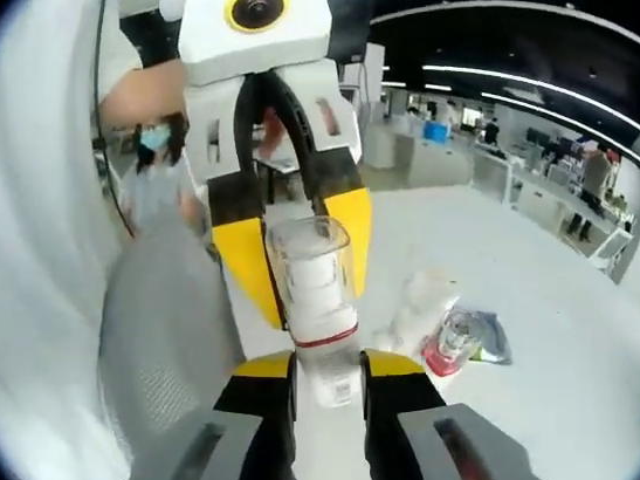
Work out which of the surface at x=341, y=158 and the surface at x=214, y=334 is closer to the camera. the surface at x=341, y=158
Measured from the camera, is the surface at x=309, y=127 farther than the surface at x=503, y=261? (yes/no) no
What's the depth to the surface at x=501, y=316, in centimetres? 36.7 cm
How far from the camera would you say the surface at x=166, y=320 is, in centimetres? 34.0 cm
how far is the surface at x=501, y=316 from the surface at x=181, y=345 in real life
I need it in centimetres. 56.0 cm
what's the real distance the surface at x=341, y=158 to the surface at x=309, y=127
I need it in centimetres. 2.3 cm
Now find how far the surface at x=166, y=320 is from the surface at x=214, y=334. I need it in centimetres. 9.5 cm
